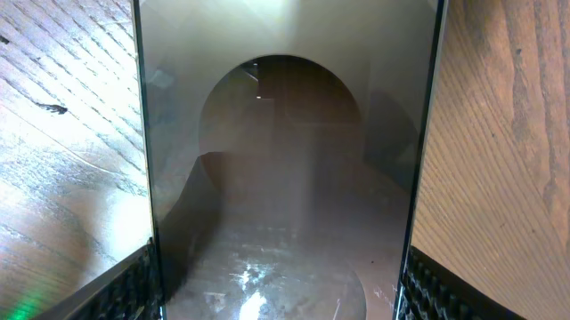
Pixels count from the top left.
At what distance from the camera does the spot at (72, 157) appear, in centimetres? approximately 14.5 cm
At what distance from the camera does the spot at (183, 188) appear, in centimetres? approximately 8.0 cm
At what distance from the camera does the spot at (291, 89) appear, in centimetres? approximately 7.4 cm
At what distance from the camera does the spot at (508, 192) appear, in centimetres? approximately 22.0 cm
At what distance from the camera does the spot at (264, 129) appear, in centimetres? approximately 7.6 cm
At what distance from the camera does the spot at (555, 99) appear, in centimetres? approximately 18.3 cm
